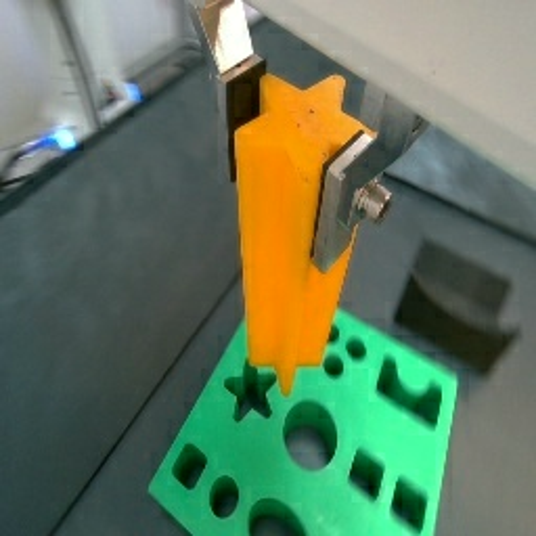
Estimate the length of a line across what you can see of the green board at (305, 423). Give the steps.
Actual span ≈ 26.4 cm
Opposite edges: (185, 423), (451, 423)
Span in pixels = 451 − 185 = 266 px
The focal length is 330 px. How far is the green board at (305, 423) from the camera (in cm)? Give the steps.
Distance from the camera = focal length × actual span ÷ span in pixels = 330 × 26.4 ÷ 266 = 32.8 cm
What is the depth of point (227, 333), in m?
0.437
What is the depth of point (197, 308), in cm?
43.7
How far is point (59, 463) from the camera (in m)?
0.328
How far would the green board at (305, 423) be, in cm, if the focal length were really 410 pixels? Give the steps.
Distance from the camera = focal length × actual span ÷ span in pixels = 410 × 26.4 ÷ 266 = 40.7 cm
